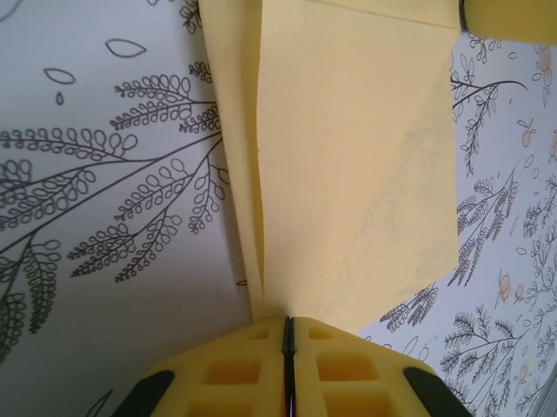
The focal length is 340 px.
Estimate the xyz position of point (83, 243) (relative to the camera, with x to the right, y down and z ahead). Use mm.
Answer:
(-39, 7, 65)

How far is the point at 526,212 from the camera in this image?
0.177 meters

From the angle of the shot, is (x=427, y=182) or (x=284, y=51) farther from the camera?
(x=427, y=182)

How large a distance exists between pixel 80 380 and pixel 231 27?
0.266ft

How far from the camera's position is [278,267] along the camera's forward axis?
90 millimetres

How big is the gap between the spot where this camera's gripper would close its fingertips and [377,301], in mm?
39

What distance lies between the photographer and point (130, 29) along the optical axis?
0.066 meters

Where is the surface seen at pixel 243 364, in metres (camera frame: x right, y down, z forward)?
(-0.008, 0.032, 0.070)

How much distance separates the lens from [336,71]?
0.308 ft

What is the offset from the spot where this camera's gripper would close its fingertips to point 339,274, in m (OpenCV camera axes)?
(0.016, -0.014, 0.011)

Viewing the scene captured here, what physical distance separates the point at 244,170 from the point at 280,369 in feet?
0.146

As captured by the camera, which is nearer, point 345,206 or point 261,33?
point 261,33

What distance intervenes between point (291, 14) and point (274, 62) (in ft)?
0.044

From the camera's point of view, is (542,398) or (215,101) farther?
(542,398)

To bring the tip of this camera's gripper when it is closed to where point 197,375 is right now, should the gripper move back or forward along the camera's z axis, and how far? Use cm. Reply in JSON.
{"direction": "back", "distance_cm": 3.2}

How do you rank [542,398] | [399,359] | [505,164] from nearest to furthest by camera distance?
[399,359] < [505,164] < [542,398]

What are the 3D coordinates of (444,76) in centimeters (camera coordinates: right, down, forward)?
(6.0, -4.9, 12.4)

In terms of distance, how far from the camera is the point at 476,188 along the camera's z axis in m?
0.146

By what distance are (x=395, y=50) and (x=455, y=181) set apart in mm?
59

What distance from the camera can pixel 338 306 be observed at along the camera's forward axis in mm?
106

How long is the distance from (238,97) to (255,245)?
0.036m

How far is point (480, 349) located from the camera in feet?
0.538

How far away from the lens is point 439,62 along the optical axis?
0.399 ft

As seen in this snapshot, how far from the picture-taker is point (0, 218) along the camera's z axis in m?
0.058

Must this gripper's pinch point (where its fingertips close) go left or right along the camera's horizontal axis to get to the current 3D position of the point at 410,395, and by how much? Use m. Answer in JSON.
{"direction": "right", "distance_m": 0.019}

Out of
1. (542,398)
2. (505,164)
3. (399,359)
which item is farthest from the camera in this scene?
(542,398)

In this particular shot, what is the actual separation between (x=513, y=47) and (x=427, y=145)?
7.7 cm
